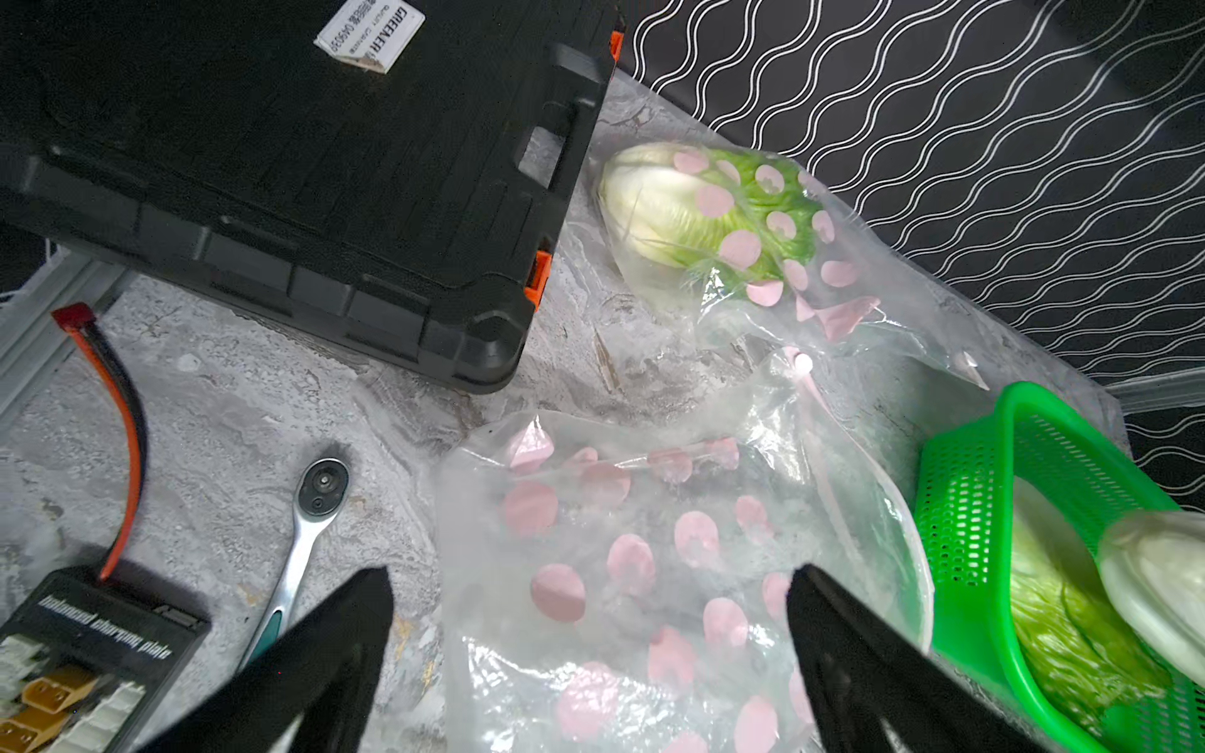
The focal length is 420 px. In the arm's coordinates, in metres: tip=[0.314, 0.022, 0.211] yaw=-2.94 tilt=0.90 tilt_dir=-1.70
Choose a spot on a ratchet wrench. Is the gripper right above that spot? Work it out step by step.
Ratchet wrench: at (307, 541)
Where the gripper would land: (476, 552)
Offset right in the picture ≈ -0.091 m
Offset up in the picture ≈ 0.007 m
Picture right, in the arm's axes = (cos(yaw), sin(yaw)) = (cos(-2.94), sin(-2.94)) = (-0.980, -0.200)
Picture up, in the arm's axes = (-sin(yaw), cos(yaw)) = (0.200, -0.980)
Move = offset right × picture right + offset up × picture up = -0.091 × (-0.980, -0.200) + 0.007 × (0.200, -0.980) = (0.091, 0.011) m
Target = tip + move = (0.314, 0.022) + (0.091, 0.011) = (0.405, 0.033) m
Distance to move = √(0.091² + 0.011²) = 0.092 m
Lined up (within 0.02 m)? 0.092 ≥ 0.02, so no
